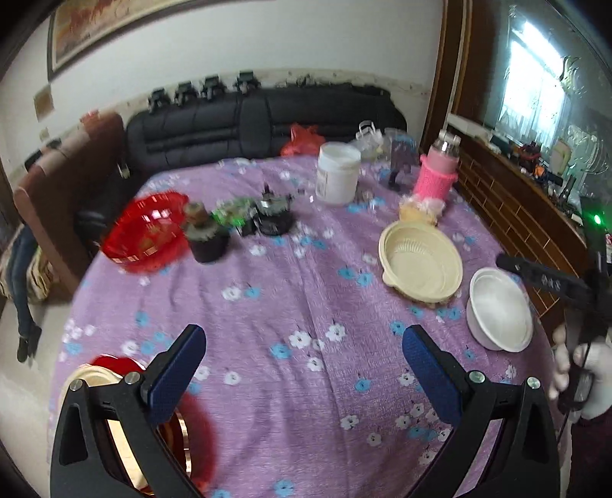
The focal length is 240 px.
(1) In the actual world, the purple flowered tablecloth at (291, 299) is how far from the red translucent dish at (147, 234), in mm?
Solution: roughly 336mm
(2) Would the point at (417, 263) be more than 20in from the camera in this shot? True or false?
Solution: false
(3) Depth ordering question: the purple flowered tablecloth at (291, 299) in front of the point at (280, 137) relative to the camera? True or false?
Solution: true
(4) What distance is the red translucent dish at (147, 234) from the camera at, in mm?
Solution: roughly 410mm
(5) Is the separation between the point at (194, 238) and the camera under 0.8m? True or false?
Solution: true
